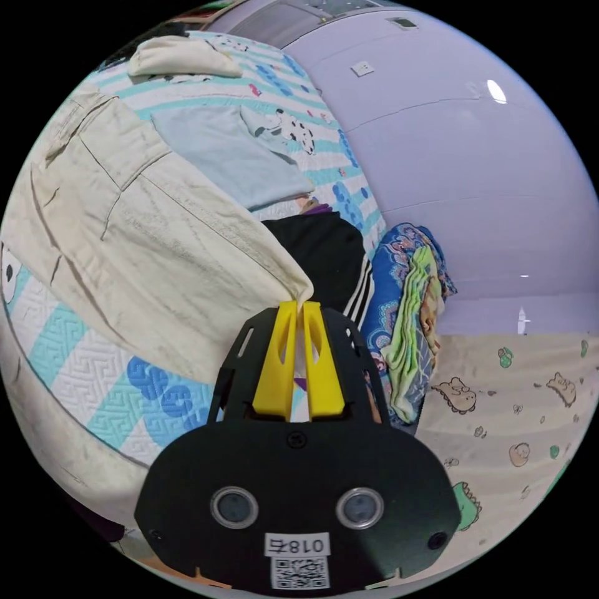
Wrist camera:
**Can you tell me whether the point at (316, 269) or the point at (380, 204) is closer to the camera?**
point at (316, 269)

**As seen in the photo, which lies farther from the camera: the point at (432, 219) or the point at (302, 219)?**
point at (432, 219)

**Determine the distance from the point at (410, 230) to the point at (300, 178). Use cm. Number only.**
76.4

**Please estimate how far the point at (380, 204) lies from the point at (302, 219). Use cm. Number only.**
87.6

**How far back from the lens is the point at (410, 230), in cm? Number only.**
84.9

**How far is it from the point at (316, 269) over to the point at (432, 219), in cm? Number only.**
103.2

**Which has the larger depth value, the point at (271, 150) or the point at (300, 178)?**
point at (300, 178)

